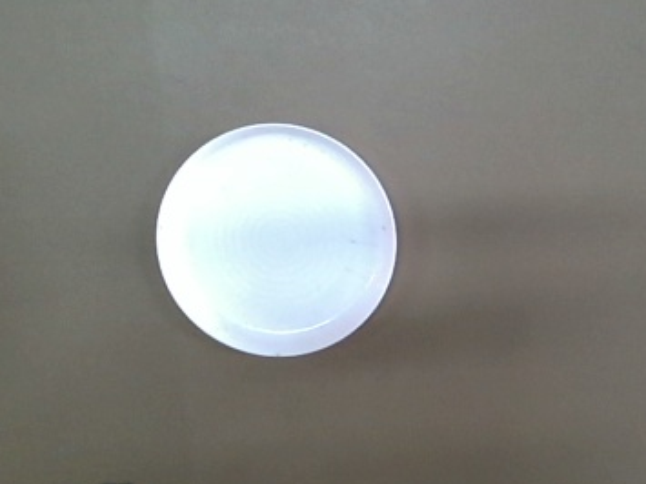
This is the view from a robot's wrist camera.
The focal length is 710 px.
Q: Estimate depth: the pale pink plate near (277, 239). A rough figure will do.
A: around 22 inches
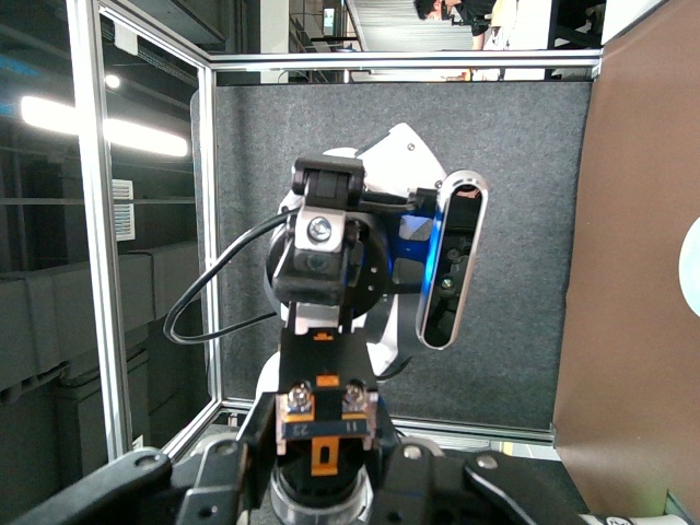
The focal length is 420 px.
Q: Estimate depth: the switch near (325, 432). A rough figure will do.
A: around 5 inches
